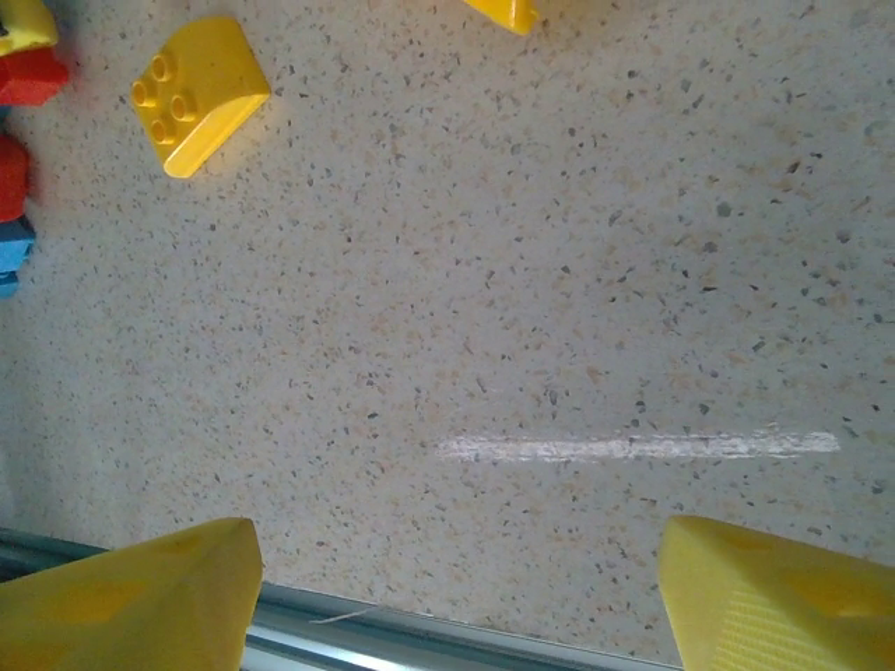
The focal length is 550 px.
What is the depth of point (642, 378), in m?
0.168
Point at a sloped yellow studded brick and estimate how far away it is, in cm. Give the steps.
Pixel: (196, 95)
Edges: (148, 139), (247, 40)
Size in pixels = √((247 − 148)² + (139 − 40)²) = 140 px
True size ≈ 5.4 cm
Distance from the camera = focal length × true size / size in pixels = 550 × 5.4 / 140 = 21.2 cm
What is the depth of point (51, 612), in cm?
6.4
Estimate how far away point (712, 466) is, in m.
0.165
